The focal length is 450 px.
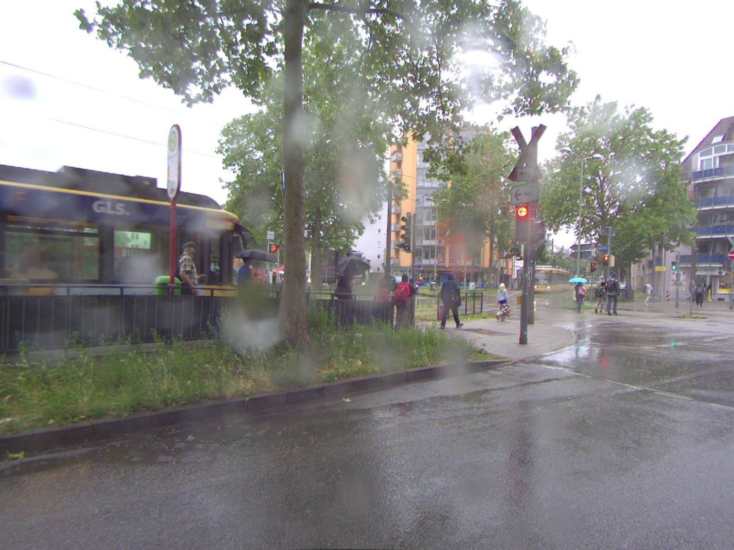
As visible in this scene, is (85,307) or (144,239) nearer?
(85,307)

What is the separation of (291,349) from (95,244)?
5040 millimetres

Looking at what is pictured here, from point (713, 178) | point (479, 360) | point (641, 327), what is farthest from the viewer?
point (713, 178)

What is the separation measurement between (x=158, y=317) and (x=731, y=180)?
5735 cm

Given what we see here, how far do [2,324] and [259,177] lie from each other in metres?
21.3

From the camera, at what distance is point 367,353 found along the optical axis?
7.37 meters

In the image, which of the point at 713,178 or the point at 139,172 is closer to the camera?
the point at 139,172

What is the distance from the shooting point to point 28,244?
7945 mm

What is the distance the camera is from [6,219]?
778cm

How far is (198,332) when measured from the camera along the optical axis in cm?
756

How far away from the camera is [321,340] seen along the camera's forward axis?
7.24 m

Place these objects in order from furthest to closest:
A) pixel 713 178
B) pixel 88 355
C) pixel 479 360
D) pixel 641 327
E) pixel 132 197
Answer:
pixel 713 178 > pixel 641 327 > pixel 132 197 > pixel 479 360 > pixel 88 355

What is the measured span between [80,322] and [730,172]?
56080mm

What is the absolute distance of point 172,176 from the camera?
23.7 feet

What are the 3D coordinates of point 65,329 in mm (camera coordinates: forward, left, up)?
(6169, 4224, -739)

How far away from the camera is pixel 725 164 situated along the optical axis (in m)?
45.3

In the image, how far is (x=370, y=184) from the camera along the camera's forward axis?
32490 mm

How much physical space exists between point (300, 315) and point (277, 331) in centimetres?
44

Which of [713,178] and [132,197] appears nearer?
[132,197]

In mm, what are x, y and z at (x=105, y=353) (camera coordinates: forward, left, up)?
(5253, 3112, -894)

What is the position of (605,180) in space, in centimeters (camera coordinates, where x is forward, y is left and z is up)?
(3718, -1915, 731)

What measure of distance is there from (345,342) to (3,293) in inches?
187

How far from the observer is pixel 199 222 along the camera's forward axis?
406 inches
